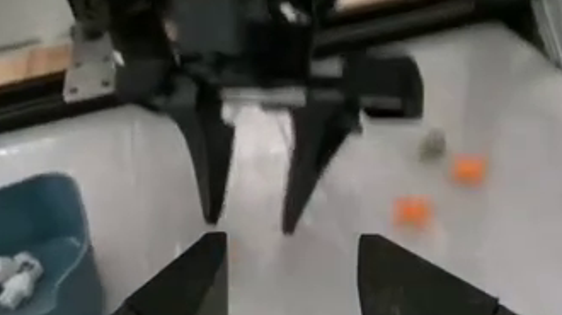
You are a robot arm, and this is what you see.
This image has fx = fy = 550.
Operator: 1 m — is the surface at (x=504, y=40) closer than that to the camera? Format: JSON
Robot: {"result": true}
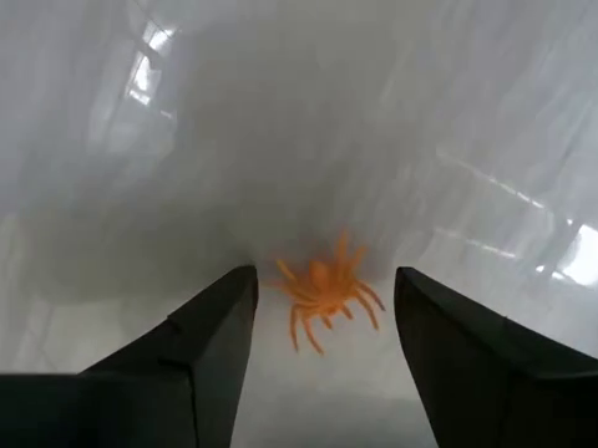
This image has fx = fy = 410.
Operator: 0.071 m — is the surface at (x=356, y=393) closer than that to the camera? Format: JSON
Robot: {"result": false}
